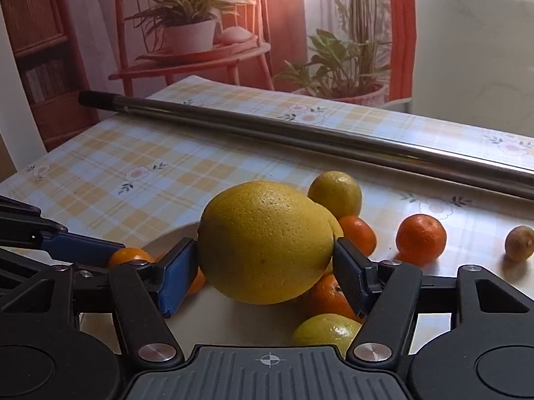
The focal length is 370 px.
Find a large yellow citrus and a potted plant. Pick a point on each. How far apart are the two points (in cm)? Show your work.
Large yellow citrus: pixel (264, 240), depth ≈ 12.4 cm
Potted plant: pixel (185, 8), depth ≈ 91.2 cm
Offset across the image ≈ 48.6 cm
Depth offset = 91.2 - 12.4 = 78.8 cm
Distance = sqrt(offset across the image^2 + depth offset^2) = sqrt(48.6^2 + 78.8^2) = 92.6 cm
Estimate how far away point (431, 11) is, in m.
1.172
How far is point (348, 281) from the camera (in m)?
0.109
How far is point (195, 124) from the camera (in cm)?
48.5
